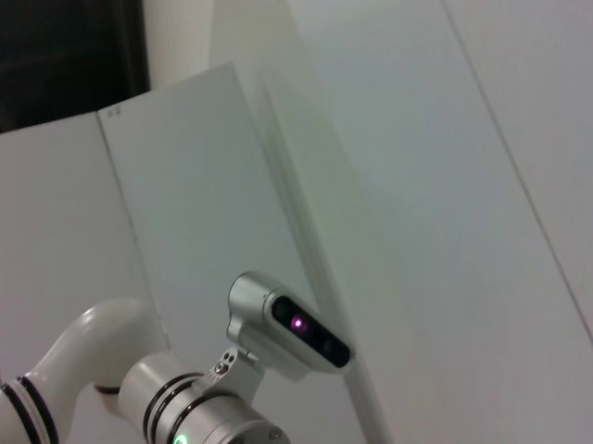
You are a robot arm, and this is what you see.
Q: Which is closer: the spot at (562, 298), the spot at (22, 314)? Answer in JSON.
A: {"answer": "spot at (562, 298)"}
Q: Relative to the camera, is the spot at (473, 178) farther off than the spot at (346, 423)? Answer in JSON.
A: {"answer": false}
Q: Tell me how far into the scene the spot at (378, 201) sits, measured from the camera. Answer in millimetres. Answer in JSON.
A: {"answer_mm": 873}
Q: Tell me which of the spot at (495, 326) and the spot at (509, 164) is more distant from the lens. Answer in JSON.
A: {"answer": "spot at (495, 326)"}
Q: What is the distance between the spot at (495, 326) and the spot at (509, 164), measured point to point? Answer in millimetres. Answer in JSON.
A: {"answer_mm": 211}
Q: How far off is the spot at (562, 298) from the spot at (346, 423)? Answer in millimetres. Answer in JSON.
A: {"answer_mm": 779}
